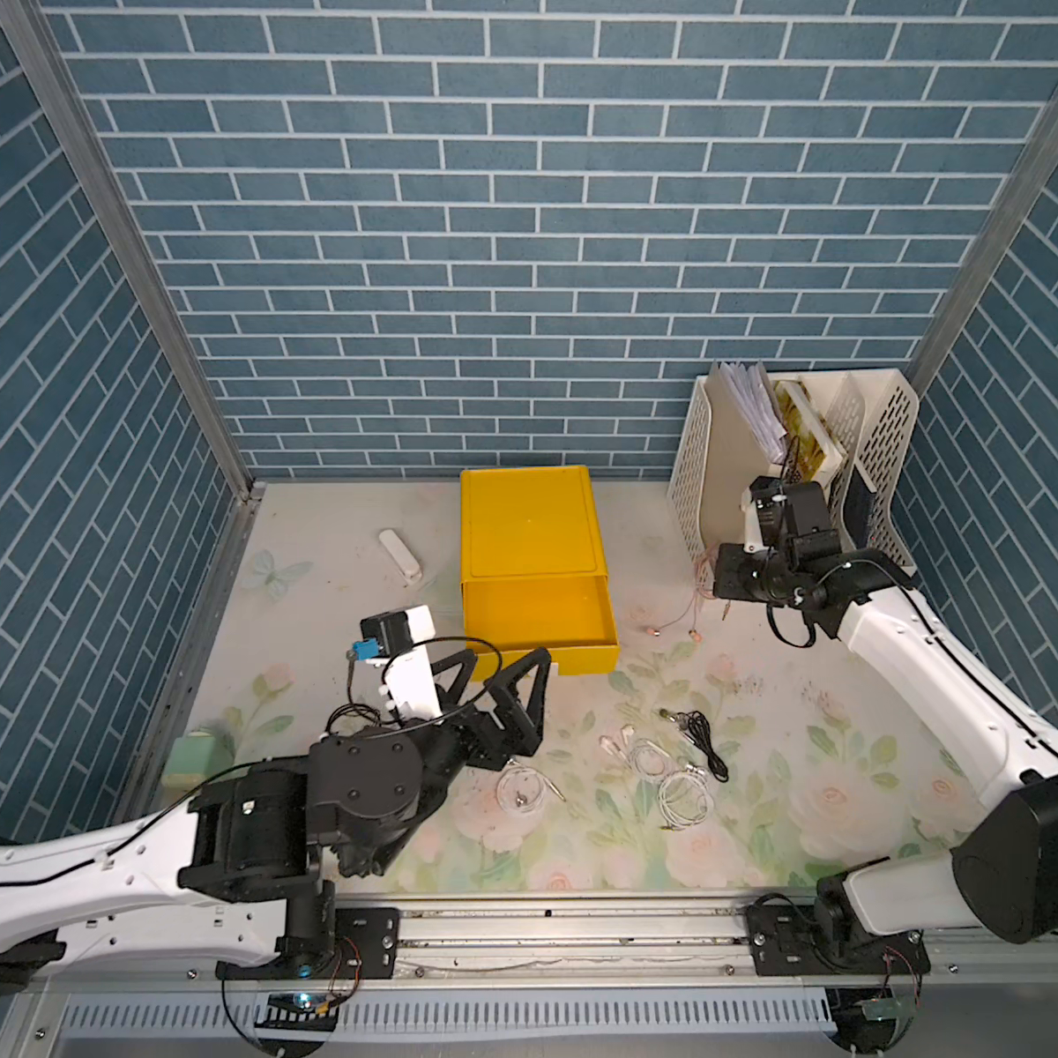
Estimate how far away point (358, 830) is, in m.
0.41
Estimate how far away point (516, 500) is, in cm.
90.4
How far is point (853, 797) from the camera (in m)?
0.87
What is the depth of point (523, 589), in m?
0.87
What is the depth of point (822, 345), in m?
1.05
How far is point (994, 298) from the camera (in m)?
0.93
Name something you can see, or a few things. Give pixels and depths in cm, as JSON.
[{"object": "small black wired earphones", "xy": [694, 724], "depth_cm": 92.2}, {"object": "white earphones right coil", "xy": [685, 797], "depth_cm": 85.8}, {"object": "small white rectangular device", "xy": [405, 559], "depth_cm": 108.3}, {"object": "yellow covered book", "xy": [814, 452], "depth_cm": 91.2}]
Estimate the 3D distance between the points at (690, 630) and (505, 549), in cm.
28.4
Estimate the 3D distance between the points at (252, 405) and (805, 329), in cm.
93.4
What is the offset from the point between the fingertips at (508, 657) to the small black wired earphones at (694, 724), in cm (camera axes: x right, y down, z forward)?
25.4, 15.5, 33.3
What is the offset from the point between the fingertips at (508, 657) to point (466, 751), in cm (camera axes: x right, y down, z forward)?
-3.0, 6.0, -8.0
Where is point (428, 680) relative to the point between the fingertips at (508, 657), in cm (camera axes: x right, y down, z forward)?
-5.8, 0.1, -9.4
